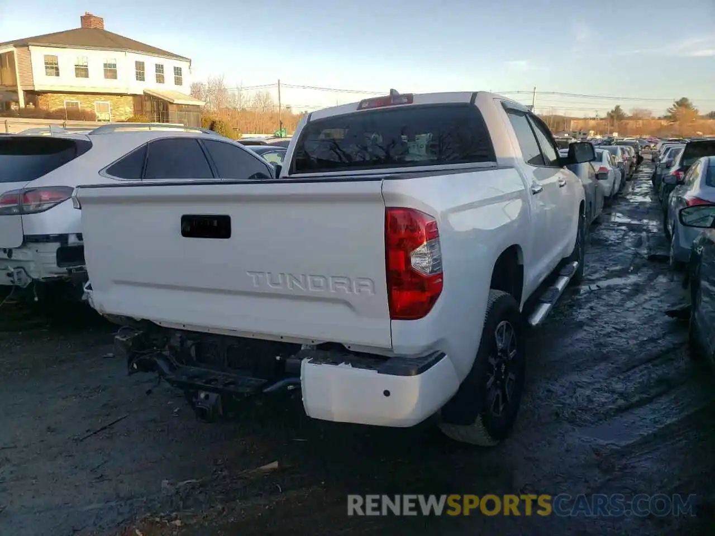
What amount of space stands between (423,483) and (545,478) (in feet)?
2.20

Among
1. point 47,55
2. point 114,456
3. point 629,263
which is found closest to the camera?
point 114,456

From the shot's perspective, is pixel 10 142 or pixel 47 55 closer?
pixel 10 142

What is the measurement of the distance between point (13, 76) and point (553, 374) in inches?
1826

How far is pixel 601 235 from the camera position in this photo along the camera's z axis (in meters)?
11.9

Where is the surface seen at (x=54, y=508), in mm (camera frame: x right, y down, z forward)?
(-1574, 1252, 3135)

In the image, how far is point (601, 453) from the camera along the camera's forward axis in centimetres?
358

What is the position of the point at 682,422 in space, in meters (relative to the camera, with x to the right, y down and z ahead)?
(2.13, 1.02, 3.96)

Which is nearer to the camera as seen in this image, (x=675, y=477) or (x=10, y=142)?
(x=675, y=477)

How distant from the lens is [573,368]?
4914mm

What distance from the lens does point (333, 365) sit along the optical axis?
8.91 ft

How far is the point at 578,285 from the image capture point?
25.3 feet

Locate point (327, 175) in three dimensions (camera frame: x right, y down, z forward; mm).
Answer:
(-229, -713, 4625)

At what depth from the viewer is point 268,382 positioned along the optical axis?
3115mm

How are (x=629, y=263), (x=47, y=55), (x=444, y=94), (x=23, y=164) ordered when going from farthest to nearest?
1. (x=47, y=55)
2. (x=629, y=263)
3. (x=23, y=164)
4. (x=444, y=94)

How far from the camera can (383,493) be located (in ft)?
10.6

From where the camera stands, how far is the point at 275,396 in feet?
10.1

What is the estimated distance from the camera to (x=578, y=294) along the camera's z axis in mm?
7316

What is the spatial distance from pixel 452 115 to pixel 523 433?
2327 mm

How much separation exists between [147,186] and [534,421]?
281 centimetres

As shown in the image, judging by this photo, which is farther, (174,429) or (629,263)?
(629,263)

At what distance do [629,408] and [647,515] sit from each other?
1289 mm

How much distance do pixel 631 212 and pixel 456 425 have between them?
1426 cm
